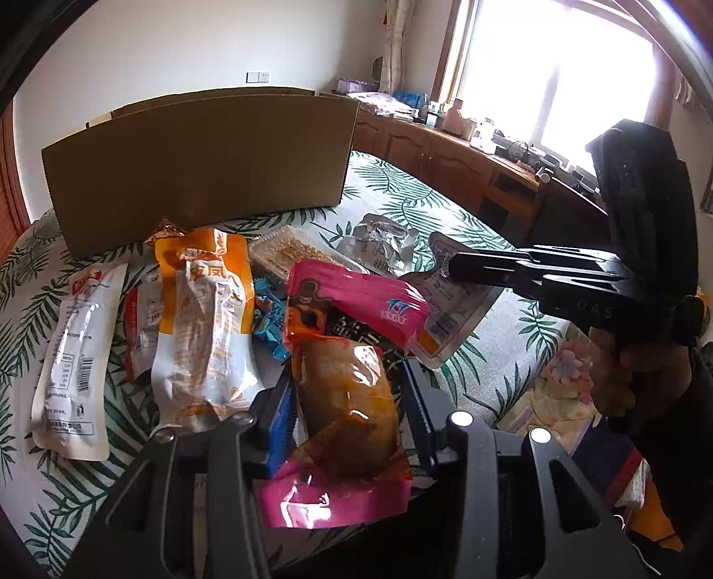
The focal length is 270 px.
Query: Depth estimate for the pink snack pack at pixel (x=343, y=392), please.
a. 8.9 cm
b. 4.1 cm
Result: a. 8.9 cm
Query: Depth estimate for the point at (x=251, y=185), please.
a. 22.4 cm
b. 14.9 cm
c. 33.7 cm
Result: a. 22.4 cm
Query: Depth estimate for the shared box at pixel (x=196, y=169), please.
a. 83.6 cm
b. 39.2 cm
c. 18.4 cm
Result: c. 18.4 cm
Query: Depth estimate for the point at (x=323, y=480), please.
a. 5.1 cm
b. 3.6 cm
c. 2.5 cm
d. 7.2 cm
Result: d. 7.2 cm
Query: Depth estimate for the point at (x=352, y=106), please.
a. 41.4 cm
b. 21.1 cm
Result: b. 21.1 cm
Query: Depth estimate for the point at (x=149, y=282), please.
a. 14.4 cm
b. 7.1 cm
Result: a. 14.4 cm
